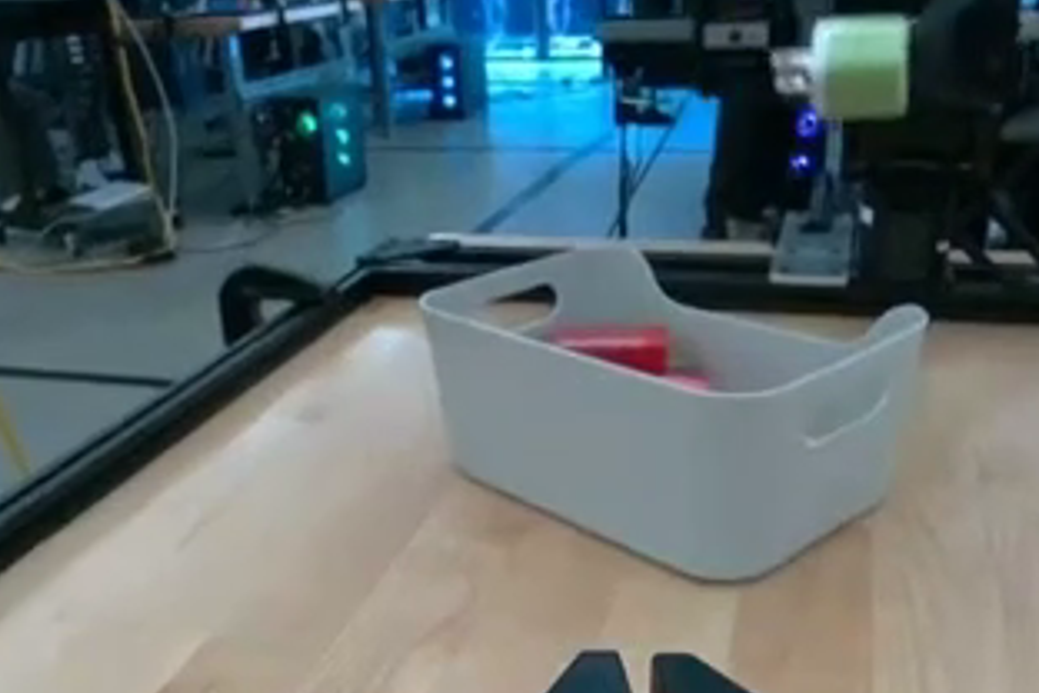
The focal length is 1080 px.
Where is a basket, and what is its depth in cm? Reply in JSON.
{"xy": [717, 474], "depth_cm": 39.3}
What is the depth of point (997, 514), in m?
0.461
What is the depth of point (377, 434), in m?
0.562
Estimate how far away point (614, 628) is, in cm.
39.9
